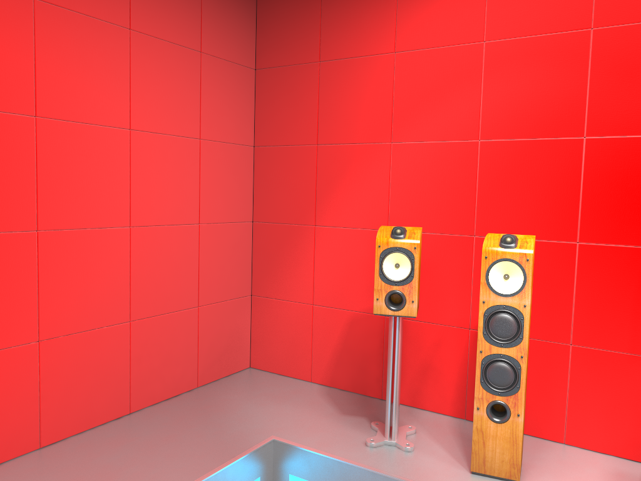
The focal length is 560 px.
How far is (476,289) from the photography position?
116 inches

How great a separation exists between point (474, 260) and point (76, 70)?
217 centimetres

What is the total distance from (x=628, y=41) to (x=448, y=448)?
2056 mm

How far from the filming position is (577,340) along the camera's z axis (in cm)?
269

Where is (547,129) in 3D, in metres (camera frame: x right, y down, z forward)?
(1.11, -0.54, 2.71)

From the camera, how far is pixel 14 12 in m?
2.31

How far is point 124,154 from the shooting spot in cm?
282

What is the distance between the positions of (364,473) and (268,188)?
6.19 ft

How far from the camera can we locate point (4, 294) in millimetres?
2357

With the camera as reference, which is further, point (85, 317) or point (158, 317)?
point (158, 317)

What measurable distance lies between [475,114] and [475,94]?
103 millimetres

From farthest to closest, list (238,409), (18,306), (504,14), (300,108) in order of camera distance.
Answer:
(300,108), (238,409), (504,14), (18,306)

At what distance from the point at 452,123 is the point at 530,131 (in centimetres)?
41

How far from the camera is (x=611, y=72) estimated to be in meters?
2.55

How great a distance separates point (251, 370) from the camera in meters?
3.75

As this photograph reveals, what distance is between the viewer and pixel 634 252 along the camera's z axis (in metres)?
2.54

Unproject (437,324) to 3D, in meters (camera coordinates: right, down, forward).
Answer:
(0.65, 0.46, 3.07)

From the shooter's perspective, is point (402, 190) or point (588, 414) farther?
point (402, 190)

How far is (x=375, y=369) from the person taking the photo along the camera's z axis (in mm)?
3288

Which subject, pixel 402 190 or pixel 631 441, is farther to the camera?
pixel 402 190

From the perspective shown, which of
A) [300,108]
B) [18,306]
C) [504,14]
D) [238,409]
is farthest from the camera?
[300,108]

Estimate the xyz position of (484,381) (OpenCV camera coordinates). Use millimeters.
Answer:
(701, 602, 2378)

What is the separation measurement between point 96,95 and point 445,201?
72.8 inches
